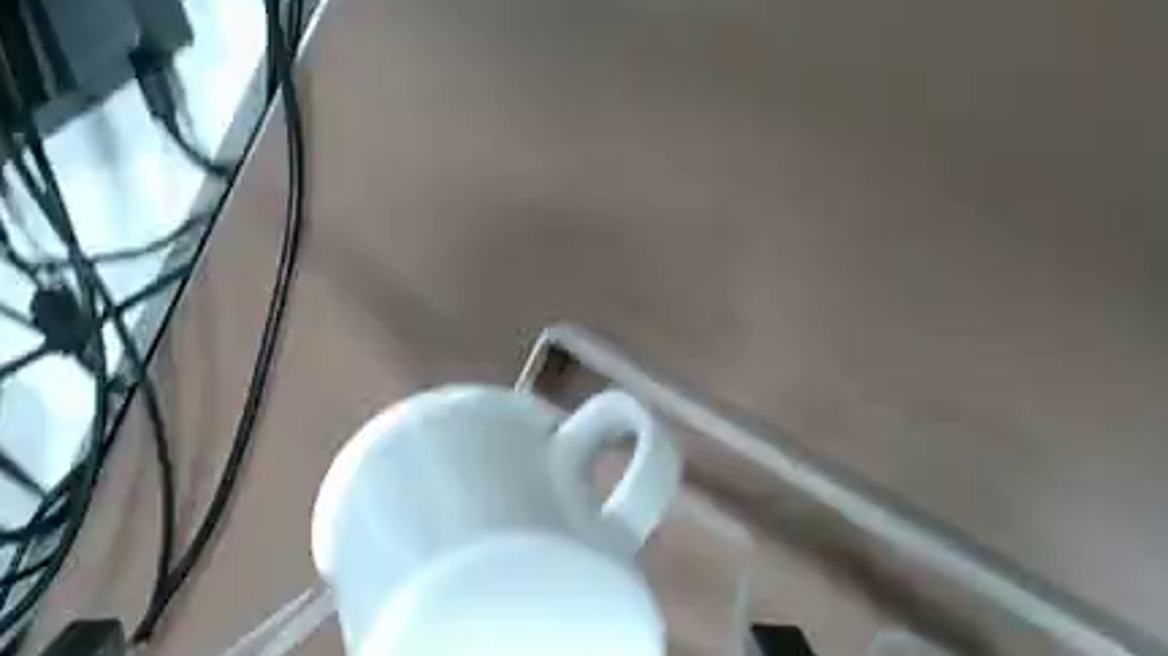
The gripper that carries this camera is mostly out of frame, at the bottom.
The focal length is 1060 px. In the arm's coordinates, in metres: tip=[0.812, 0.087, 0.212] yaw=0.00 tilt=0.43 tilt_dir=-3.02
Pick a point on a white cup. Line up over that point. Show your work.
White cup: at (489, 589)
Going straight down, the gripper lands at: (665, 433)
Gap right in the picture ≈ -0.017 m
Gap up in the picture ≈ -0.016 m
Picture right, in the arm's axes = (cos(yaw), sin(yaw)) = (cos(0.00), sin(0.00)) = (1.000, 0.000)
Picture up, in the arm's axes = (-sin(yaw), cos(yaw)) = (0.000, 1.000)
Move = gap right · picture right + gap up · picture up = -0.017 · (1.000, 0.000) + (-0.016) · (0.000, 1.000) = (-0.017, -0.016) m
Goal = tip + move = (0.812, 0.087) + (-0.017, -0.016) = (0.795, 0.071) m
Length of the move = √((-0.017)² + (-0.016)²) = 0.023 m
Already lined up (within 0.02 m)? 0.023 ≥ 0.02, so no
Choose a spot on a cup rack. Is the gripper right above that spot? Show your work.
Cup rack: at (846, 559)
Going straight down, the gripper lands at: (665, 433)
Gap right in the picture ≈ 0.032 m
Gap up in the picture ≈ -0.068 m
Picture right, in the arm's axes = (cos(yaw), sin(yaw)) = (cos(0.00), sin(0.00)) = (1.000, 0.000)
Picture up, in the arm's axes = (-sin(yaw), cos(yaw)) = (0.000, 1.000)
Move = gap right · picture right + gap up · picture up = 0.032 · (1.000, 0.000) + (-0.068) · (0.000, 1.000) = (0.032, -0.068) m
Goal = tip + move = (0.812, 0.087) + (0.032, -0.068) = (0.844, 0.019) m
Length of the move = √(0.032² + (-0.068)²) = 0.075 m
Lined up (within 0.02 m)? 0.075 ≥ 0.02, so no
